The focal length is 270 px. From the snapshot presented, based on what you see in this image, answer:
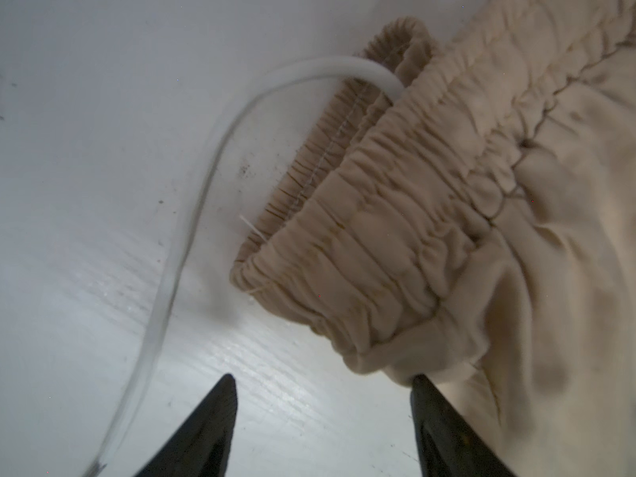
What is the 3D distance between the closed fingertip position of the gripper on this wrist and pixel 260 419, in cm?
5.5

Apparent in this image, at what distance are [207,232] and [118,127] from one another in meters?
0.04

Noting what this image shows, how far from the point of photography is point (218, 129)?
0.10 m

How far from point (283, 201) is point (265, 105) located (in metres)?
0.04

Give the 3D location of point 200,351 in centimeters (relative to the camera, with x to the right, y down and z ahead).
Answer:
(-5.0, 4.5, 11.6)

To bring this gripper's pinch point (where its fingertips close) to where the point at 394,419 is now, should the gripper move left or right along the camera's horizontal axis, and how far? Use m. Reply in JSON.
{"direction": "right", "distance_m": 0.043}

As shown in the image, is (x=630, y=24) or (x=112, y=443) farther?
(x=112, y=443)

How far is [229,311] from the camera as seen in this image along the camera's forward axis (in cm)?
11.6

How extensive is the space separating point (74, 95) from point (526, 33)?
5.55 inches

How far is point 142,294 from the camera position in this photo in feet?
0.34

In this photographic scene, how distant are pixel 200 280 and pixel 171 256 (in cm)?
1.4

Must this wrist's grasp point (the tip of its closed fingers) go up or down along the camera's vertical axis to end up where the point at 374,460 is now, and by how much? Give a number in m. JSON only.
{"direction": "down", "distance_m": 0.072}

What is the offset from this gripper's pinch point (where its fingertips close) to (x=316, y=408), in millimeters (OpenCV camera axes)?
(-1, 32, 44)

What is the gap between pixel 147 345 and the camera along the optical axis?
10.9 centimetres

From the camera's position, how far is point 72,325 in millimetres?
100

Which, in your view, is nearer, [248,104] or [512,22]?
[512,22]

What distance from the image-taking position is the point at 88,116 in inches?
3.49

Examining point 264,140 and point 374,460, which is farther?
point 374,460

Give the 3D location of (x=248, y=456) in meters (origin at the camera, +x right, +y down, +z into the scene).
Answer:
(-0.034, 0.099, 0.133)

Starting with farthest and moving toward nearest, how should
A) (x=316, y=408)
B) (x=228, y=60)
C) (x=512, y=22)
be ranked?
(x=316, y=408) > (x=228, y=60) > (x=512, y=22)

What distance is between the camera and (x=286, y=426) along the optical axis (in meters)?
0.14

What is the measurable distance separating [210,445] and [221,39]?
122 mm

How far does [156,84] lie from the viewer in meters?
0.09

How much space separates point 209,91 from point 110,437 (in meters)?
0.13

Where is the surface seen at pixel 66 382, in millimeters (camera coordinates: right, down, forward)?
(-94, 50, 103)

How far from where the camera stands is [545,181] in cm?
8.6

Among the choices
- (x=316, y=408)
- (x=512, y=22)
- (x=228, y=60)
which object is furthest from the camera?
(x=316, y=408)
